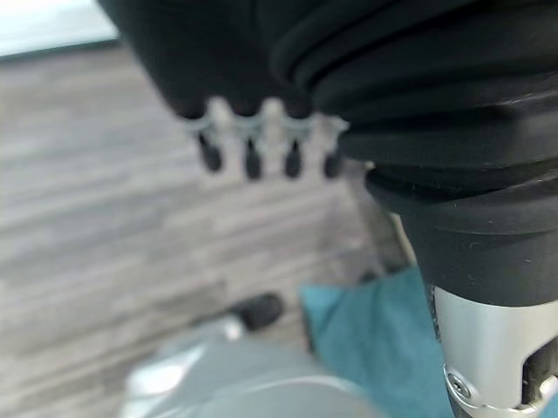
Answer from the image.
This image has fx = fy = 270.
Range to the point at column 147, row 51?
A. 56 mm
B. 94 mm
B
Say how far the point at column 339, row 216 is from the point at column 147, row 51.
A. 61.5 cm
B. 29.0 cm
A
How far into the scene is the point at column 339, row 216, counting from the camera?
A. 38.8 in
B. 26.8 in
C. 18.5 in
B
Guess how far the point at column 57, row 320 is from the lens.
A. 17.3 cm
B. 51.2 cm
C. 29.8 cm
B
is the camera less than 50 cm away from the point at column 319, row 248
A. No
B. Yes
A
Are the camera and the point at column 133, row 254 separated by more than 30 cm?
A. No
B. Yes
B
